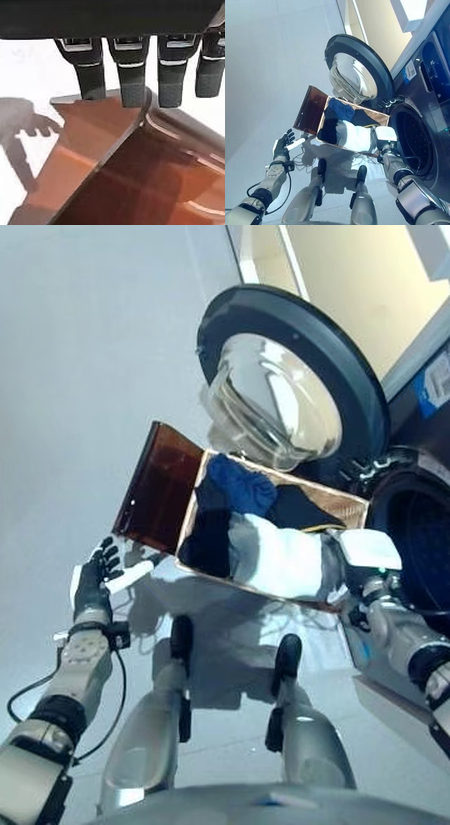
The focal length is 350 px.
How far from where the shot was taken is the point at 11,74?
57.2 centimetres

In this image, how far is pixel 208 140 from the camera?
1.047 ft

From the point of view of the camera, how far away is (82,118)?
0.60 m

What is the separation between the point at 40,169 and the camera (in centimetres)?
57.2

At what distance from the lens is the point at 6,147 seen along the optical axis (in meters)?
0.55

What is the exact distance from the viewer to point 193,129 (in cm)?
31.1

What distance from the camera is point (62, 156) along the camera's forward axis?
23.19 inches
